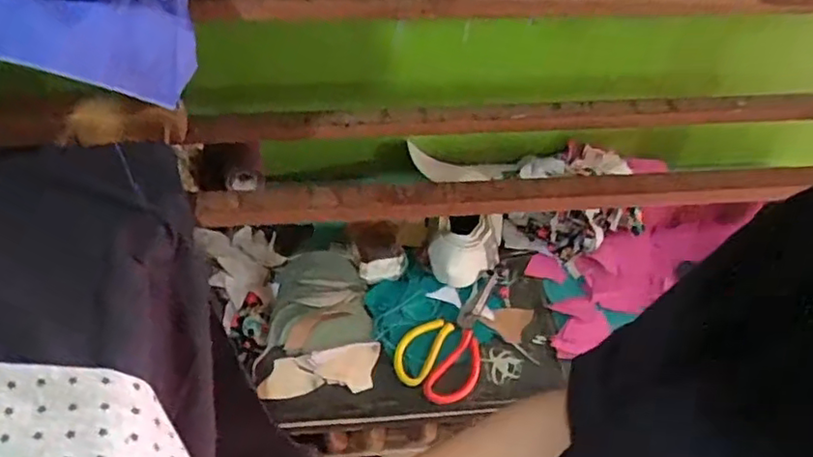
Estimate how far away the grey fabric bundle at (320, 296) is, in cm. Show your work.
Edges: (269, 324), (373, 324)
True size parallel to the image plane ≈ 14.0 cm
Size in the image = 373 - 269 = 104 px
Focal length ≈ 630 px
Depth = focal length × true size / size in the image = 630 × 14.0 / 104 = 84.8 cm
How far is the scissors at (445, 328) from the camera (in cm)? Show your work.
Edges: (395, 349), (497, 282)
True size parallel to the image plane ≈ 16.3 cm
Size in the image = √((497 - 395)² + (349 - 282)²) = 122 px
Depth = focal length × true size / size in the image = 630 × 16.3 / 122 = 84.2 cm
